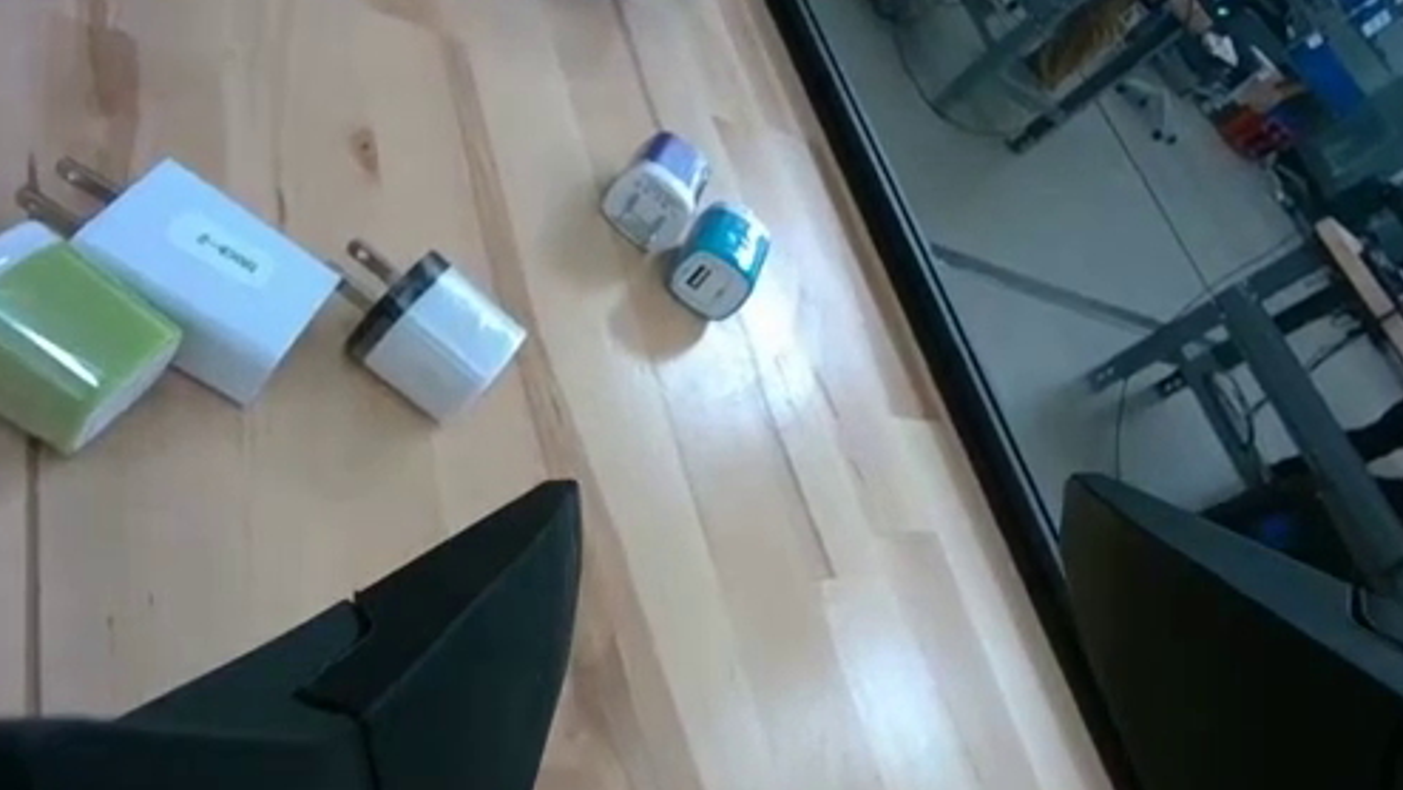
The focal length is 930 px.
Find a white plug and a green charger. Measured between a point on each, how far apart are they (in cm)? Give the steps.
White plug: pixel (438, 339), depth ≈ 23.4 cm
Green charger: pixel (29, 331), depth ≈ 17.0 cm
Difference in the image plane ≈ 5.4 cm
Depth difference = 23.4 - 17.0 = 6.4 cm
Distance = √(difference in the image plane² + depth difference²) = √(5.4² + 6.4²) = 8.4 cm
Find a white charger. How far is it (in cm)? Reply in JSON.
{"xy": [225, 274], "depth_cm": 20.8}
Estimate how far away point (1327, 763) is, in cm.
6.5
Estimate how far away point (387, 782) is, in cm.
6.1
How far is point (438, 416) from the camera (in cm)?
24.8
